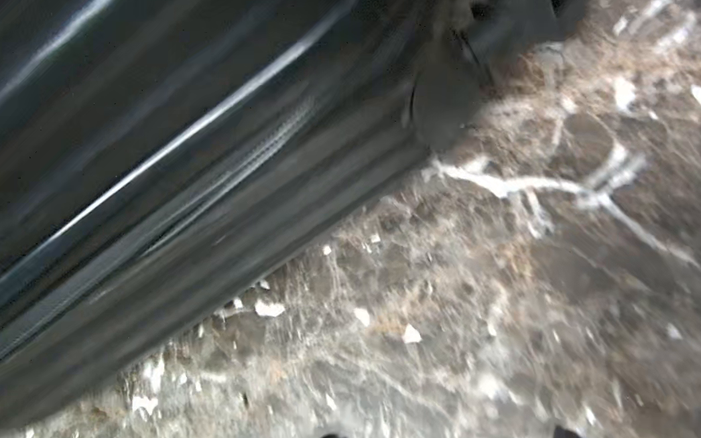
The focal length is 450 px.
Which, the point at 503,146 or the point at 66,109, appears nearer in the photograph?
the point at 66,109

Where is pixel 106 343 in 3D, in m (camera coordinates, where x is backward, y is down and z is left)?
(-0.208, 0.046, 0.095)

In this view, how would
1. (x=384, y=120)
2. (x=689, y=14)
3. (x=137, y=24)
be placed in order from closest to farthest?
(x=137, y=24)
(x=384, y=120)
(x=689, y=14)

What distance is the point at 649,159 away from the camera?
0.175m

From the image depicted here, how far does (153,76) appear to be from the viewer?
4.87 inches

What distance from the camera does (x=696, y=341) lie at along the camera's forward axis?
6.00 inches

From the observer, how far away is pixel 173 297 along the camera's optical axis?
0.652 feet

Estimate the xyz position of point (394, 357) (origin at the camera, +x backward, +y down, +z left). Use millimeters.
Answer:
(-215, 60, -22)

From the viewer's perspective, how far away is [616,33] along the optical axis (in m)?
0.195

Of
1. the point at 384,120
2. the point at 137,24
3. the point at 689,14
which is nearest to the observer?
the point at 137,24

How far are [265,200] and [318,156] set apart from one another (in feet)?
0.081

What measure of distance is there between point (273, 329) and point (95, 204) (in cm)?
12.5

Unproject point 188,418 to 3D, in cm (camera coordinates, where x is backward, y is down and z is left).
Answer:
(-26.7, 9.8, 8.2)

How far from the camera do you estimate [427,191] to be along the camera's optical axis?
227 mm

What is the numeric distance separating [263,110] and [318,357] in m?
0.136

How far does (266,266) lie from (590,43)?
182 millimetres

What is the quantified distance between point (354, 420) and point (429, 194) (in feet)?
0.346

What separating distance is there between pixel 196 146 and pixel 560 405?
0.160m

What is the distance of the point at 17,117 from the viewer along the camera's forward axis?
0.407 feet

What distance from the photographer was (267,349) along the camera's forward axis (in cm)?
25.3

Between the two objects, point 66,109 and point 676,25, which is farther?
point 676,25

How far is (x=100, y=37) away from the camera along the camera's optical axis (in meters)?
0.115

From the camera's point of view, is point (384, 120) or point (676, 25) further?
point (676, 25)
